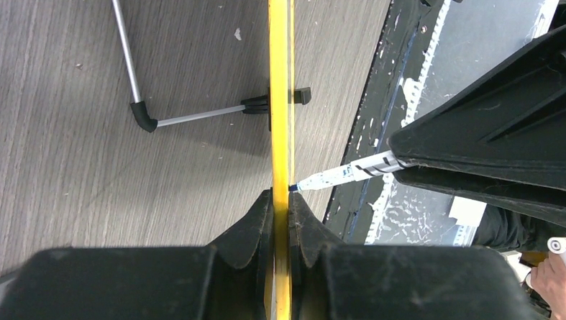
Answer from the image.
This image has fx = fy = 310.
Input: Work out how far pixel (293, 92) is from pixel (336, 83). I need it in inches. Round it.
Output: 3
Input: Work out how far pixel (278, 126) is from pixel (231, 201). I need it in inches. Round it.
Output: 9
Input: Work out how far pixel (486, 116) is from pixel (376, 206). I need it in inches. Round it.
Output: 15
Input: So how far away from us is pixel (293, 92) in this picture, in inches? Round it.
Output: 12
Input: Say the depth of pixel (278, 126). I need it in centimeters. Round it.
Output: 11
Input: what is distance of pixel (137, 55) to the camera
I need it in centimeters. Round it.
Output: 24
